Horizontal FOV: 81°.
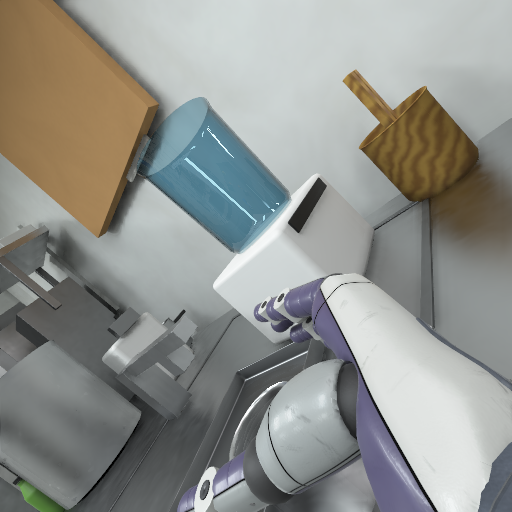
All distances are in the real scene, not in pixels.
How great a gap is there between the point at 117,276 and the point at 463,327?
1993 mm

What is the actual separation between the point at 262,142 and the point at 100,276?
1610 mm

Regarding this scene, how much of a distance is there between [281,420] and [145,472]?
92.1cm

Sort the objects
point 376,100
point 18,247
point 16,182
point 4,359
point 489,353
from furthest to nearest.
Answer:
point 16,182 > point 18,247 > point 4,359 > point 376,100 > point 489,353

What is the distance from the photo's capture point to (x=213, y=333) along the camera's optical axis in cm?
139.1

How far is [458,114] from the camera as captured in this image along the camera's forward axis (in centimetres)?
76.3

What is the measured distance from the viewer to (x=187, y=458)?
660 millimetres

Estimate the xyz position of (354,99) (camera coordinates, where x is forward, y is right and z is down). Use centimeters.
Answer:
(83.9, 27.8, -44.1)

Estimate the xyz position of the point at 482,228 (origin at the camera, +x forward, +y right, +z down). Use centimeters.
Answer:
(45.5, 34.7, -4.2)

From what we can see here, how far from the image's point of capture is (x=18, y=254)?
5.723ft

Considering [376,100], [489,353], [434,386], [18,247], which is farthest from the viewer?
[18,247]

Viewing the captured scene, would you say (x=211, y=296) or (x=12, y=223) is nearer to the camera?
(x=211, y=296)

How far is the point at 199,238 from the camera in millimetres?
1431

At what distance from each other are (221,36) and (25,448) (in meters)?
1.460

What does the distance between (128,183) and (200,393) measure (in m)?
1.015

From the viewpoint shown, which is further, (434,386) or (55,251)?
(55,251)

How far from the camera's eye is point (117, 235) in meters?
1.699

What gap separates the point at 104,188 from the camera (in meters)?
1.384

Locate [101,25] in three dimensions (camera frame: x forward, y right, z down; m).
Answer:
(1.020, -0.530, -0.791)

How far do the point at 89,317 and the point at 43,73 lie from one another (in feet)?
4.561

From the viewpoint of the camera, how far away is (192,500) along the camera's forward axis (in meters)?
0.128

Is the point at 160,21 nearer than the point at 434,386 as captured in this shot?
No

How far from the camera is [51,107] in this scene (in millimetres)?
1227
